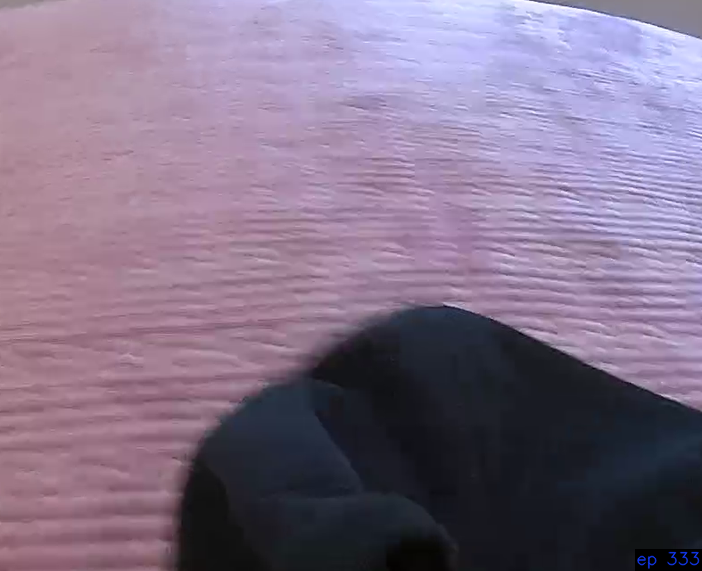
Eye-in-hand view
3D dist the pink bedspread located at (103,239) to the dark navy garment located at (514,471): 26 centimetres
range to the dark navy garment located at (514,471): 20 centimetres
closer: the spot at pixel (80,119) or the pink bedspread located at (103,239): the pink bedspread located at (103,239)
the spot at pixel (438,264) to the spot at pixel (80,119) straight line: 32 centimetres
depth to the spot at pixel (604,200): 44 centimetres
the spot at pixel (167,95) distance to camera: 53 centimetres
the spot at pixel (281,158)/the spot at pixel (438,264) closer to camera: the spot at pixel (438,264)
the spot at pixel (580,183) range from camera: 45 centimetres
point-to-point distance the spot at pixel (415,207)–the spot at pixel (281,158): 10 centimetres
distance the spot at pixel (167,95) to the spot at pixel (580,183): 33 centimetres
